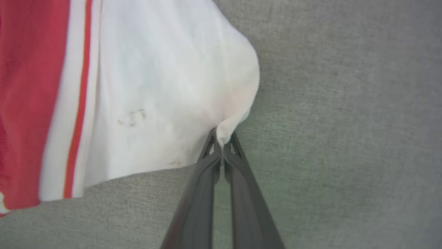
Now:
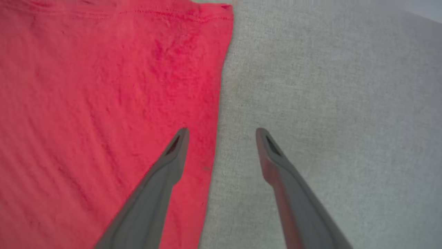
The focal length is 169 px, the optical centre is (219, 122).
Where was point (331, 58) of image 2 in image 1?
out of view
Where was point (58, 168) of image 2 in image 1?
out of view
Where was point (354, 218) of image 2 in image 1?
out of view
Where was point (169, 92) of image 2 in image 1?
out of view
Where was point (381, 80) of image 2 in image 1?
out of view
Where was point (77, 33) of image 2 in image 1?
out of view
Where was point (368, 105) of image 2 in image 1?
out of view
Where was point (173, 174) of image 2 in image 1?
on the gripper
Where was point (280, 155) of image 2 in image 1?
on the gripper
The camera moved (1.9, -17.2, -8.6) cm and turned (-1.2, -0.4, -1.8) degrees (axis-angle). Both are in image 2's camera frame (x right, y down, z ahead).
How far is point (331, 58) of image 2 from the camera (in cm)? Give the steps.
Match in image 1: out of view, so can't triangulate
Estimated depth ≈ 17.4 cm
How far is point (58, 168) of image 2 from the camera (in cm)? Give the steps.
Match in image 1: out of view, so can't triangulate
Estimated depth ≈ 16.9 cm
